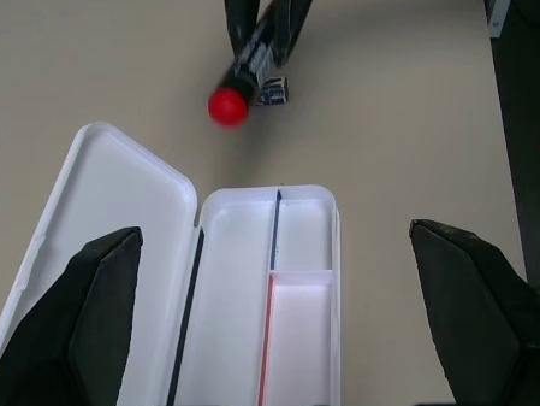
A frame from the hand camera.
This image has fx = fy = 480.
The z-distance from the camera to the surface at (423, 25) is 41.7 cm.
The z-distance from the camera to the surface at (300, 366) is 24.4 cm.
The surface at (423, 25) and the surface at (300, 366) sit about 31.3 cm from each other.
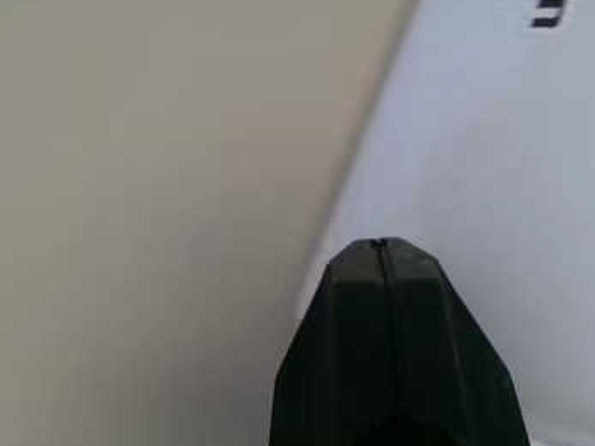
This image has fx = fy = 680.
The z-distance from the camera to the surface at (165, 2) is 20.5 cm.
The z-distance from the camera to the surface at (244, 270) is 17.1 cm.
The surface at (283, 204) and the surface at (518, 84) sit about 6.6 cm from each other.
